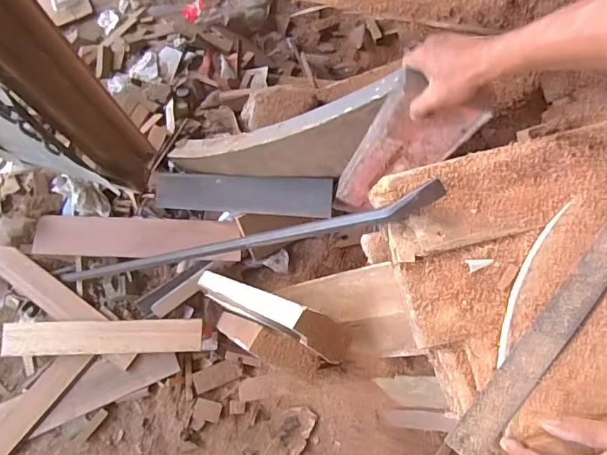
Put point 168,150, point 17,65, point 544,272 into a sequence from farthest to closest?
point 168,150 → point 17,65 → point 544,272

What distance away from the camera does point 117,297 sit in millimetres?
1073

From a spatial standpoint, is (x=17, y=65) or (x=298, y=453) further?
(x=298, y=453)

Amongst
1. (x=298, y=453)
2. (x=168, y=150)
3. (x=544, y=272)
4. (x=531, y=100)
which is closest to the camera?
(x=544, y=272)

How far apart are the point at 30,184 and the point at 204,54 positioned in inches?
21.70

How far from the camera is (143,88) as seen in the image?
1.18 meters

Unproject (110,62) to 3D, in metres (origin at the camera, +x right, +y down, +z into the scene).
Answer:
(-0.525, -0.449, 1.258)

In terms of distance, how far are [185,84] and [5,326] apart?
702mm

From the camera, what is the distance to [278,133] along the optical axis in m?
0.95

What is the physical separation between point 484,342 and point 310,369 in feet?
0.92

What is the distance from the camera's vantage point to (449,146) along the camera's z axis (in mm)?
701

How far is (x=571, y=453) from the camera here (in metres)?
0.43

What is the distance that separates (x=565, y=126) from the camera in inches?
25.04

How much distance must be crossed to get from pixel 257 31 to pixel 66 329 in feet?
3.21

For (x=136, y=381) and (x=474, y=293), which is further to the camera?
(x=136, y=381)

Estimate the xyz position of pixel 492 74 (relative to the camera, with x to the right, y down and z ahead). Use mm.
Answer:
(212, -172, 516)

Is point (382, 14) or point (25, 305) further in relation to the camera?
point (25, 305)

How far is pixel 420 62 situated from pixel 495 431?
427 millimetres

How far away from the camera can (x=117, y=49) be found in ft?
4.22

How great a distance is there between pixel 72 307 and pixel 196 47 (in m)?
0.74

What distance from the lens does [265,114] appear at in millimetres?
1050

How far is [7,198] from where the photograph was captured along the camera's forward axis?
3.671 feet

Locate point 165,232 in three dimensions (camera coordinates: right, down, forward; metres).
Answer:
(-0.319, 0.010, 1.071)
